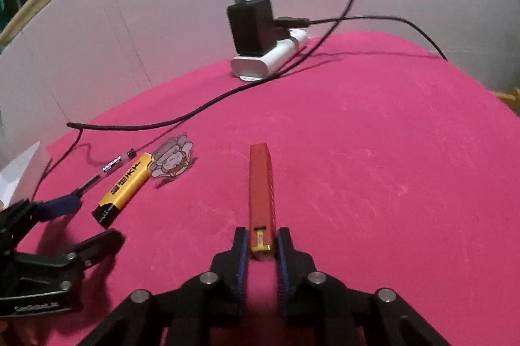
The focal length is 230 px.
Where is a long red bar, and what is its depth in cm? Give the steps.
Location: (260, 191)
Endpoints: (248, 202), (274, 200)
Apparent span = sqrt((274 - 248)^2 + (202 - 200)^2) = 26 px
True span ≈ 1.5 cm
Depth = focal length * true span / apparent span = 230 * 1.5 / 26 = 13.3 cm
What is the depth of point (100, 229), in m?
0.163
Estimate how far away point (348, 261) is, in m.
0.114
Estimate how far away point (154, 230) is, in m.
0.153
